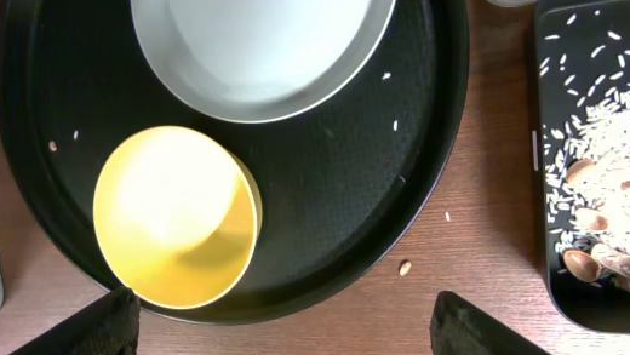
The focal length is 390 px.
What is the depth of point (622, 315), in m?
0.21
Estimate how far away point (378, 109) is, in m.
0.26
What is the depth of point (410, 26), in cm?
25.1
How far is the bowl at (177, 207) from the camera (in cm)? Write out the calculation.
True span ≈ 12.4 cm
Edge pixels: (105, 164), (244, 270)
Span in the image = √((244 − 105)² + (270 − 164)²) = 175 px
Depth = focal length × true span / span in the image = 390 × 12.4 / 175 = 27.6 cm
